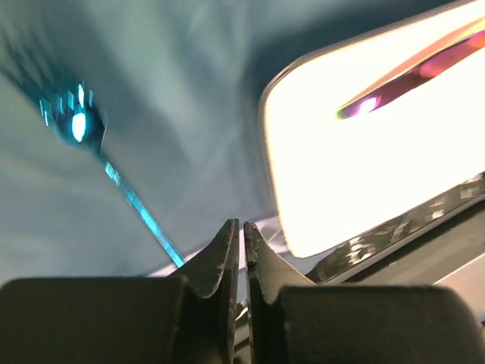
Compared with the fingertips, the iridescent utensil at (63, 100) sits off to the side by 0.084 m left.
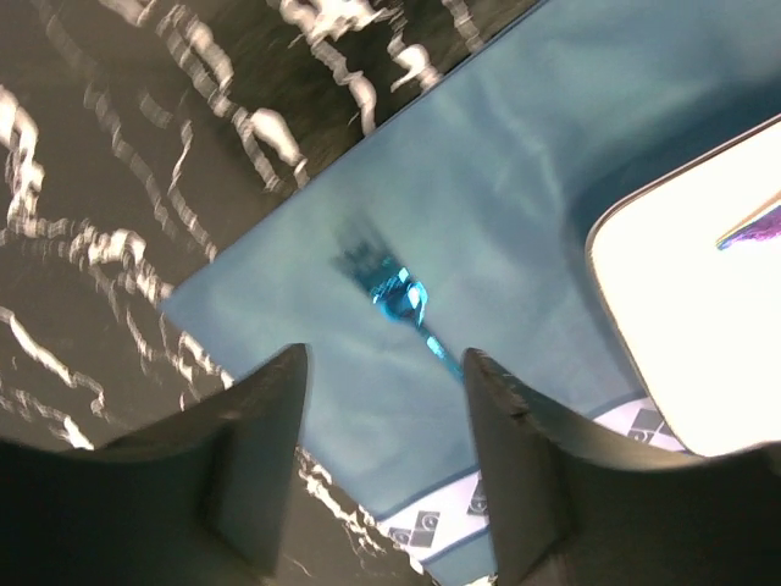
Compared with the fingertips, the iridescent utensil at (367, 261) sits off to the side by 0.011 m left.
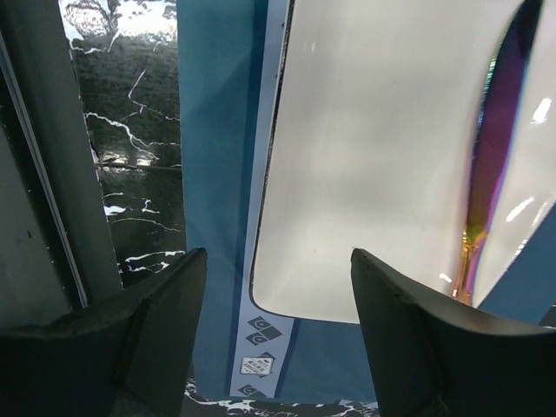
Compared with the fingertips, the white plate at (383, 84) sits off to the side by 0.051 m right.
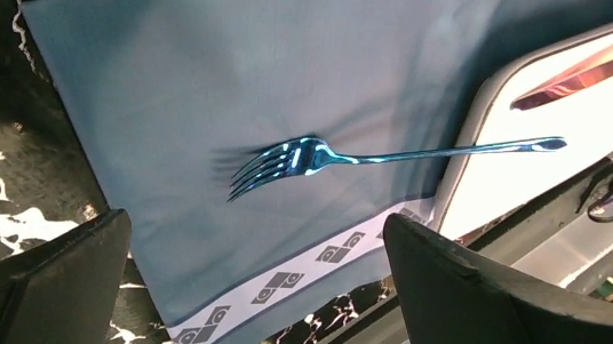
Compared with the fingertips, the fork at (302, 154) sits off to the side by 0.022 m right.
